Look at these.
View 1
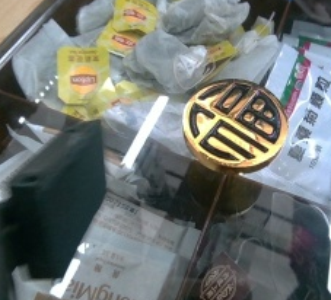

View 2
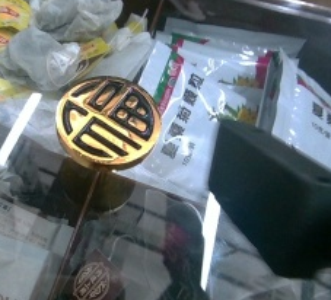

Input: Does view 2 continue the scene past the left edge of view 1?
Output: no
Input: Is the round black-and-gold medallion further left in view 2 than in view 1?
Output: yes
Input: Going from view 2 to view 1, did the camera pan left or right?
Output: left
